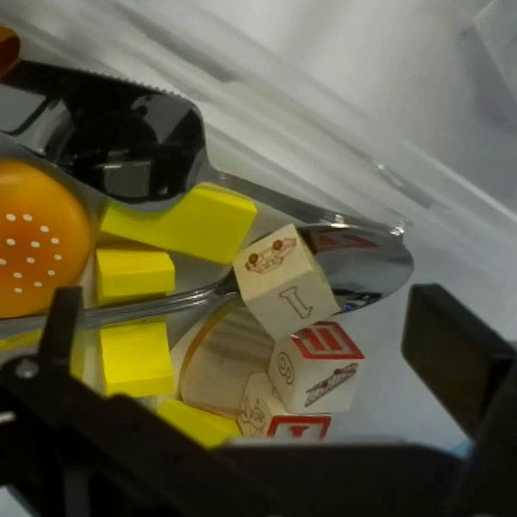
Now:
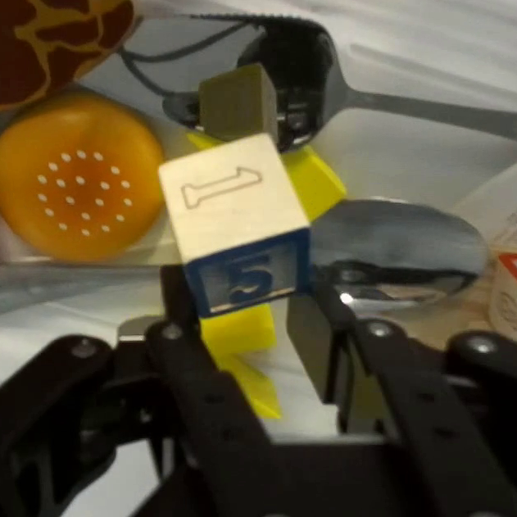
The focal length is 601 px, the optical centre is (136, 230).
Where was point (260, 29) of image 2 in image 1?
[141, 98]
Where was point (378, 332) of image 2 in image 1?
on the gripper
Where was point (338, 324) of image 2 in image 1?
on the gripper
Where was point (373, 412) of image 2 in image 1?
on the gripper
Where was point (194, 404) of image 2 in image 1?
on the gripper
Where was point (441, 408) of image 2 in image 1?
on the gripper
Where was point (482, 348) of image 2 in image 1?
on the gripper
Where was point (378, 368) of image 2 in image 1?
on the gripper
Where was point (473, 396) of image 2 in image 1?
on the gripper
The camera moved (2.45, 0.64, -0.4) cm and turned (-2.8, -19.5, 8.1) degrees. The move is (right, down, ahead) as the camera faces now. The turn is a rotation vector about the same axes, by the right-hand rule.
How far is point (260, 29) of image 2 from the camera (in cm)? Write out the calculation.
In image 1: (141, 98)
Lens distortion: small
Corrected for the turn = (141, 98) rotated by (2.8, 19.5, -8.1) degrees = (332, 43)
Disparity in x = 332 − 260 = 72 px
Pixels from centre = 332 − 136 = 196 px
Depth = (focal length × move right − pixels from centre × move ahead) ÷ disparity = (601 × 2.45 − 196 × (-0.4)) ÷ 72 = (1472.45 − (-78.4)) ÷ 72 = 1550.85 ÷ 72 = 21.5 cm
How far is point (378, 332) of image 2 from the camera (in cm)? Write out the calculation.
In image 1: it moves with the camera, so can't triangulate
Estimated depth ≈ 12.6 cm
